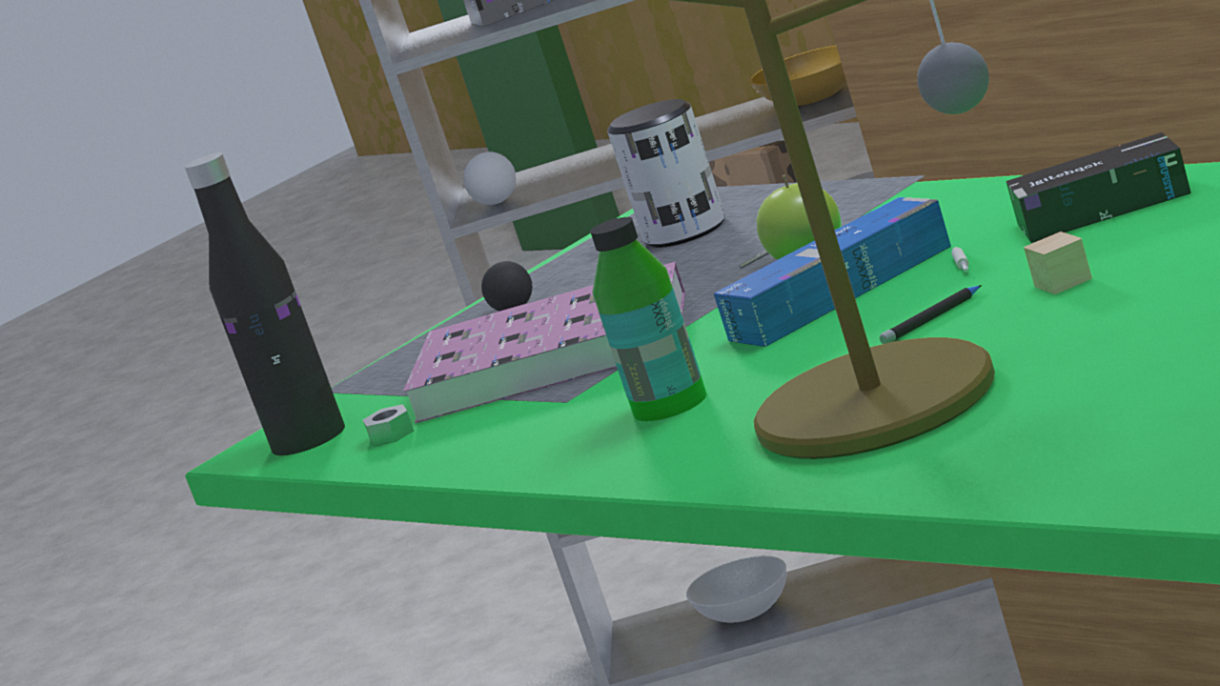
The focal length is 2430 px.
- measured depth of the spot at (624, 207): 5.67 m
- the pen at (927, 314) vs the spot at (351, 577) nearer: The pen at (927, 314)
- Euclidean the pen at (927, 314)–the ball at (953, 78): 0.27 m
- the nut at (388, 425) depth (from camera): 1.79 m
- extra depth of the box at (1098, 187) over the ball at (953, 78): 0.32 m
